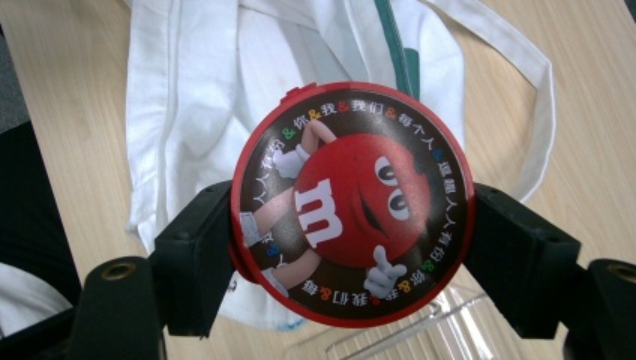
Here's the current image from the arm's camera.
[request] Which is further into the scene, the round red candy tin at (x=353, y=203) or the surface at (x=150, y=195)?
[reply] surface at (x=150, y=195)
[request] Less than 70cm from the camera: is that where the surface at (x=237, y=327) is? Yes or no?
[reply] Yes
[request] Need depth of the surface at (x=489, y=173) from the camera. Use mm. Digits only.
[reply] 314
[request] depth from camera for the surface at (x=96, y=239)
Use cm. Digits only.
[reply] 26.7
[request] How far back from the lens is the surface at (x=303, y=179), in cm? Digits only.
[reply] 8.4
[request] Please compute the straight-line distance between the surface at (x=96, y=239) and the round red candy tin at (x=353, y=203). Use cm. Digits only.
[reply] 26.7
